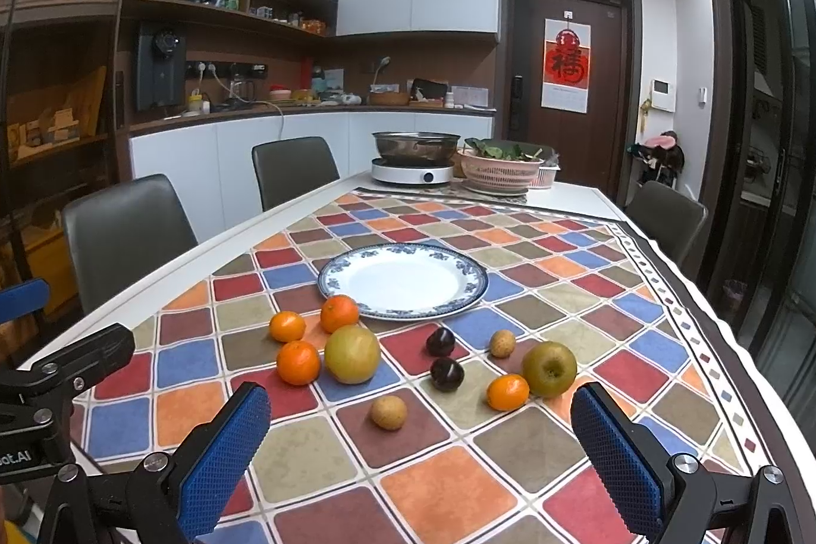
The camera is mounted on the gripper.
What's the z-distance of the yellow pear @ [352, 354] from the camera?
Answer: 28.7 cm
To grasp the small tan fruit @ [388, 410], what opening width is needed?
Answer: 2.8 cm
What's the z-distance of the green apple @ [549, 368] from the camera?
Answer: 28.0 cm
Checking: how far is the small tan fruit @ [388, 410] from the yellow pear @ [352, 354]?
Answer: 5.8 cm
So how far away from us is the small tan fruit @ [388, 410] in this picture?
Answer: 25.2 cm
